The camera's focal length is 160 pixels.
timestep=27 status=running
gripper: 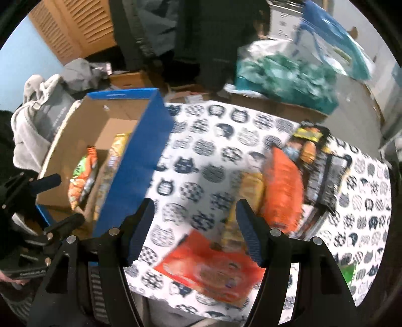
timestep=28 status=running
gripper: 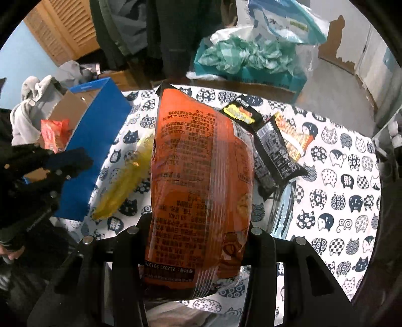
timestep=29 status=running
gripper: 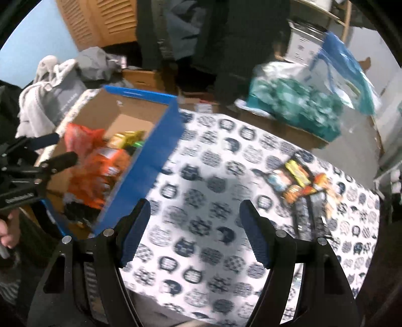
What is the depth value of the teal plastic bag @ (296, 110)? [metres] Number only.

0.317

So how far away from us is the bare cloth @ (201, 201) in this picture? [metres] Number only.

0.280

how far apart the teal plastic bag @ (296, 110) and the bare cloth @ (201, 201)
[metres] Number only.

0.323

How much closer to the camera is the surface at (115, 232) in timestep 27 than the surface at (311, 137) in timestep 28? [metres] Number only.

0.158

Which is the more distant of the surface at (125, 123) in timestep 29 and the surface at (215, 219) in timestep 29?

surface at (125, 123) in timestep 29

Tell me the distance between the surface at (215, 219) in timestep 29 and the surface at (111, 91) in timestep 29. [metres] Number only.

0.373

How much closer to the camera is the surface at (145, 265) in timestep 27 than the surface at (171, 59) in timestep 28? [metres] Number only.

0.162

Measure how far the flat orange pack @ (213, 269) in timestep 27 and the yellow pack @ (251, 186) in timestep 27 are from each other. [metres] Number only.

0.141

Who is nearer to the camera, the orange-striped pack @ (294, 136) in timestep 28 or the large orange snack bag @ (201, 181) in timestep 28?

large orange snack bag

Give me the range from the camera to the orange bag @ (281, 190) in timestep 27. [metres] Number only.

0.185

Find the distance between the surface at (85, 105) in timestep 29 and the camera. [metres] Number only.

0.290

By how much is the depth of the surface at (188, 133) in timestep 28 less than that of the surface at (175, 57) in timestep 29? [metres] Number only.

0.402

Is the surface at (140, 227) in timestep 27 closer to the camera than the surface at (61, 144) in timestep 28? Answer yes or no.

yes

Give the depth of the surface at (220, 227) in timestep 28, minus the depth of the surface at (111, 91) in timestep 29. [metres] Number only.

-0.243

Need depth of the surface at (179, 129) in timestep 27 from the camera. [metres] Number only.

0.326

